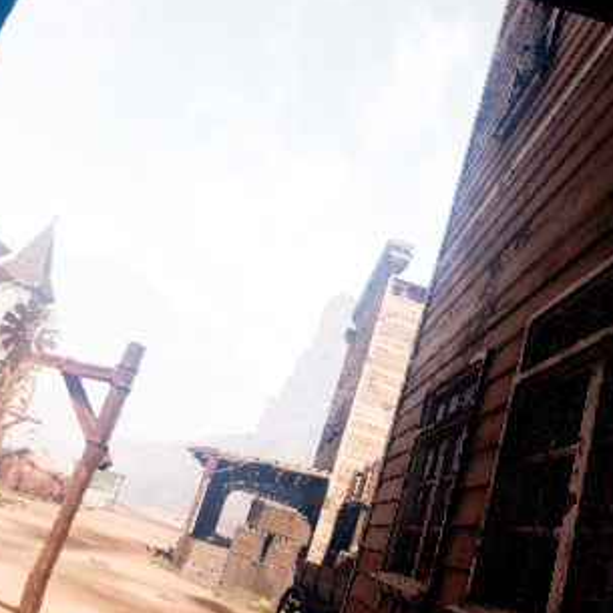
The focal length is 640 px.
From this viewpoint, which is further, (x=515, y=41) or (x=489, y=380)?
(x=515, y=41)

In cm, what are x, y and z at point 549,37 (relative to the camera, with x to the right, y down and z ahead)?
(185, -205, 509)

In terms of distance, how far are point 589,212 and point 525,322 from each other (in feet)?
2.20

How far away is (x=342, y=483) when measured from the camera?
2006cm

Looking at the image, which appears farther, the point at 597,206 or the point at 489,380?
the point at 489,380

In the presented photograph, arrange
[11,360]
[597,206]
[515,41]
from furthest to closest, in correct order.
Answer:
[11,360] > [515,41] > [597,206]

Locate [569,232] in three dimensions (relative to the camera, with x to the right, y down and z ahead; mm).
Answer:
(1323, -368, 3294)

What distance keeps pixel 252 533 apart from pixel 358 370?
6.82m

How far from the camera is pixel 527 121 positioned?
16.7 feet

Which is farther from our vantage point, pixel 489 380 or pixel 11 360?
pixel 11 360

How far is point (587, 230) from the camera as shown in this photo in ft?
10.1

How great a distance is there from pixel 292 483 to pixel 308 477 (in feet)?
13.2

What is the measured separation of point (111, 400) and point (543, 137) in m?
4.86

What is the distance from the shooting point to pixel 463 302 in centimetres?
523

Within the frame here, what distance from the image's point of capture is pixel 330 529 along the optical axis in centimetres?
1955

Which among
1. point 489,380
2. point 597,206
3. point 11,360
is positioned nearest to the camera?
point 597,206

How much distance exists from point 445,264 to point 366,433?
581 inches

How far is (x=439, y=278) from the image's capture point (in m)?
6.70

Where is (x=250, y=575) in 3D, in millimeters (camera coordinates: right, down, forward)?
(-1696, 8132, 18908)

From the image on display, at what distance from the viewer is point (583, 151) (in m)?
3.50

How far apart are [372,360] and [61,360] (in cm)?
1503

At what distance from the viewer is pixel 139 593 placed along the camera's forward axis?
1246cm

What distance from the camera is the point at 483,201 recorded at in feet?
18.9
